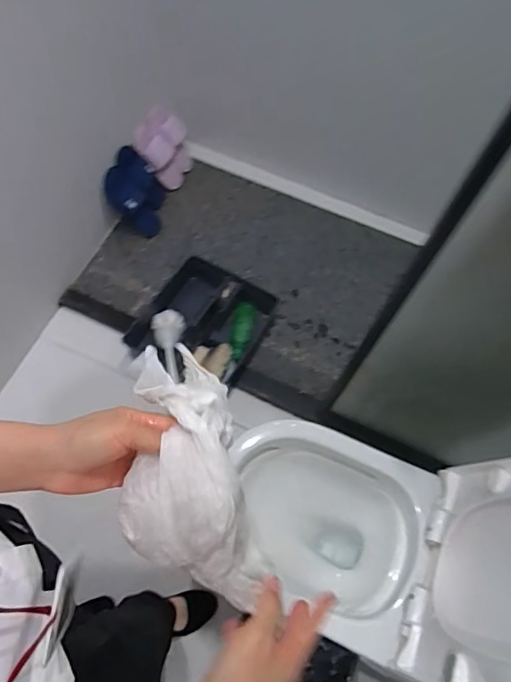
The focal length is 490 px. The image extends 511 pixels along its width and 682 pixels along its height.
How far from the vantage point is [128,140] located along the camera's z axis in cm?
150.6

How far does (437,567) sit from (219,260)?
1079 mm

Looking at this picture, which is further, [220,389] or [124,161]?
[124,161]

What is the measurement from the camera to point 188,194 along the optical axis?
1.709 m

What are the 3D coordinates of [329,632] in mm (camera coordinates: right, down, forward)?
(134, 537, 923)

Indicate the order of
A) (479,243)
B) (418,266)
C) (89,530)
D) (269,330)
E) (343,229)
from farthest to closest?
(343,229) > (269,330) > (89,530) > (418,266) > (479,243)

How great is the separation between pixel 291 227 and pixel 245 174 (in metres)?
0.280

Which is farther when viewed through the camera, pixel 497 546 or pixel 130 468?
pixel 497 546

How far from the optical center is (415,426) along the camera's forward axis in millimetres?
1183

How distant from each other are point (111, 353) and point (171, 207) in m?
0.556

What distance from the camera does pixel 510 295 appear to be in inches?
30.79

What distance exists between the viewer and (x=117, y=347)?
148.4 centimetres

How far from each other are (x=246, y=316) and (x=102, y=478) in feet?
3.459

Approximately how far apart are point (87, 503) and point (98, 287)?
646 millimetres

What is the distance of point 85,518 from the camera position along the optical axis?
128.2cm

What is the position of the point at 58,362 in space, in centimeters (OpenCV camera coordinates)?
(-59.9, 6.5, 146.1)

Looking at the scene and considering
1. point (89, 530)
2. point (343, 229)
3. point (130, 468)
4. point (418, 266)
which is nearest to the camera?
point (130, 468)

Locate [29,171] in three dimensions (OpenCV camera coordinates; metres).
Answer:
(-0.460, -0.344, 0.970)

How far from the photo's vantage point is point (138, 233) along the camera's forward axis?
1656 mm

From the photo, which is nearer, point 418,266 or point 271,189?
point 418,266

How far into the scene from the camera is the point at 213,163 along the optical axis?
5.829ft

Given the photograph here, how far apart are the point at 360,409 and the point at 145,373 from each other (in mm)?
926

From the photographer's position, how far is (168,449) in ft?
1.380
